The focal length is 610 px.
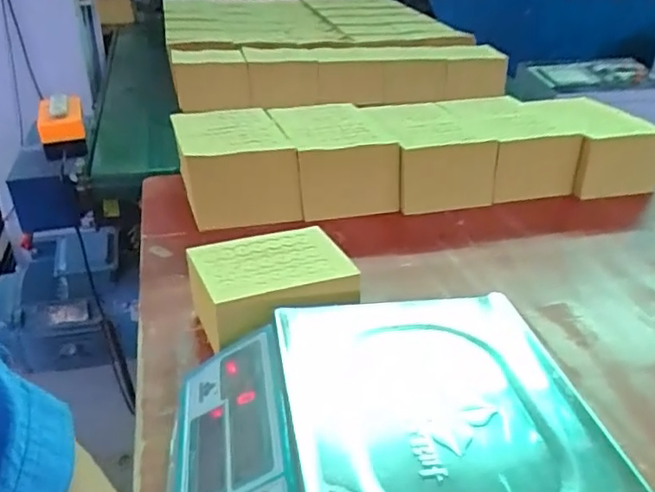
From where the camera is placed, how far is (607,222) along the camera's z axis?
108.3cm

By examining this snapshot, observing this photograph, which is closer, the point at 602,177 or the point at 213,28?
the point at 602,177

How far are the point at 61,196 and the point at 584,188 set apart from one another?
89.2 centimetres

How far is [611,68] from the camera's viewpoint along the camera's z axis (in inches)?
95.93

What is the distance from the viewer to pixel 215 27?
1607 mm

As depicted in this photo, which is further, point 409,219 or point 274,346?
point 409,219

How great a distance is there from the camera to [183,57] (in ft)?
4.252

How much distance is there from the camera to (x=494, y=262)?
848 mm

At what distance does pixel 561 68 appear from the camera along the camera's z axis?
2.296 meters

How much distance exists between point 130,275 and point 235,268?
2.968 feet

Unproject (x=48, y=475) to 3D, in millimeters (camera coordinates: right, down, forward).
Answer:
(-128, 106, 280)

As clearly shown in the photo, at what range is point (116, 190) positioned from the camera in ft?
3.372

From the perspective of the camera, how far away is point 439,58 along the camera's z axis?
1486 millimetres

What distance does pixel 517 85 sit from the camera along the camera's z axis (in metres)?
2.311

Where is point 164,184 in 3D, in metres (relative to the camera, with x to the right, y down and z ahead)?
(-0.277, -0.104, 1.033)

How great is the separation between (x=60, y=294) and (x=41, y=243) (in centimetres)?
14.5

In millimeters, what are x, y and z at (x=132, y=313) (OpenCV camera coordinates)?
(-481, 166, 1500)

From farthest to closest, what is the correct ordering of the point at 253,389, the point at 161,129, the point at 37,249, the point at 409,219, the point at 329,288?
the point at 37,249
the point at 161,129
the point at 409,219
the point at 329,288
the point at 253,389

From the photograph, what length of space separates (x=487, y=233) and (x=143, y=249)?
0.528 m

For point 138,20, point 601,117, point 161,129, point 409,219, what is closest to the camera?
point 409,219

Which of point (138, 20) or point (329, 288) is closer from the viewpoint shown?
point (329, 288)

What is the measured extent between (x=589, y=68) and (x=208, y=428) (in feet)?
7.726

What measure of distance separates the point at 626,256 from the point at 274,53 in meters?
0.850
